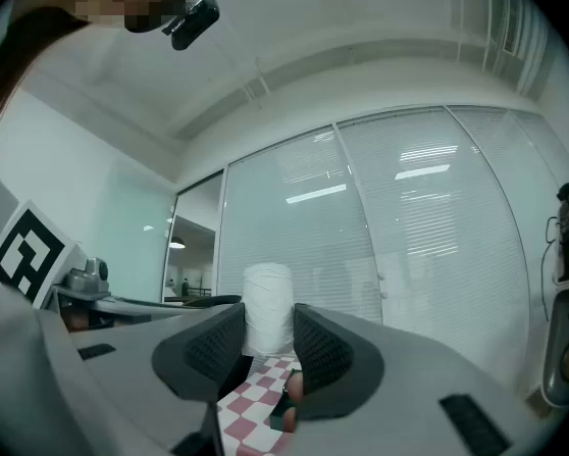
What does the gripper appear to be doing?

It appears to be holding a white cylindrical object between its two dark jaws.

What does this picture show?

It shows a wide-angle view from a gripper holding a white cylinder in a bright room with glass partitions.

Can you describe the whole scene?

Two dark gripper jaws hold a white cylindrical object in the foreground, with a red and white checkered surface below it. Behind is a pale room with large glass panels, blinds and reflected ceiling lights. A black and white square marker is at the left edge, near a small grey device.

camera to the spot at x=173, y=98 distance pls
Give it in centimetres. Leave out the unit.

138.5

I'd like the distance from the camera to the roll near x=268, y=310. Give it in centimetres. Leave out the unit.

10.4

